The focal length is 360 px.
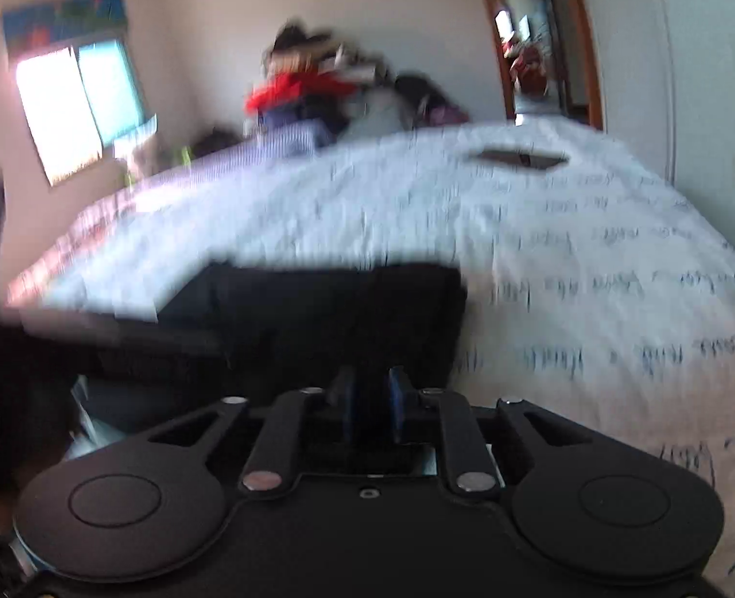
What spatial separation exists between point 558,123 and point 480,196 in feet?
1.244

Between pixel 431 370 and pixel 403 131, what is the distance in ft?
6.974

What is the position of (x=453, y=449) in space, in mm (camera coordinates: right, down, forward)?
(17, 30, 66)

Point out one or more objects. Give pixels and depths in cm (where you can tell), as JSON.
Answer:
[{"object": "bright window", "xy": [77, 105]}, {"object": "pants", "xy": [319, 319], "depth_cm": 22.3}]

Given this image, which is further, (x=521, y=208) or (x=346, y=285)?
(x=521, y=208)

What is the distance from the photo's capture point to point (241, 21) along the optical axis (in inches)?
84.93

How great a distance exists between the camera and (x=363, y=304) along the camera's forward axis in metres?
0.220

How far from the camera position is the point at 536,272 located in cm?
23.8

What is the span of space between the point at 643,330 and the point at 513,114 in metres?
2.622

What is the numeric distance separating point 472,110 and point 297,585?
2741 millimetres

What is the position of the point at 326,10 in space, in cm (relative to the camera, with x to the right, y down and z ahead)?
(-30.9, -210.4, 201.4)

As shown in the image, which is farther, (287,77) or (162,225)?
(287,77)

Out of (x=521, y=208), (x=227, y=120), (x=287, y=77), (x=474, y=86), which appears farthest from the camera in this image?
(x=227, y=120)

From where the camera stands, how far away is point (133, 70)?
2104 millimetres

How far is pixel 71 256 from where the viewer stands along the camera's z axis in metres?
1.014

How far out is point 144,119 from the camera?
232.5 cm

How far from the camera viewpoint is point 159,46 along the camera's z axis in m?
2.254

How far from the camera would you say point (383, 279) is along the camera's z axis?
0.234 m
